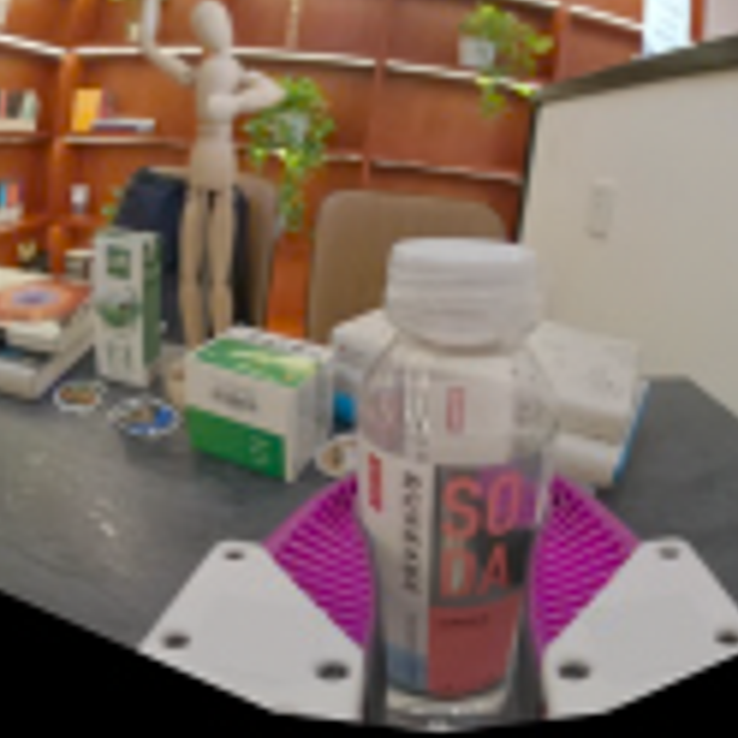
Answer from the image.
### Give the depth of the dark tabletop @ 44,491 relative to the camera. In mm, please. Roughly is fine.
280 mm

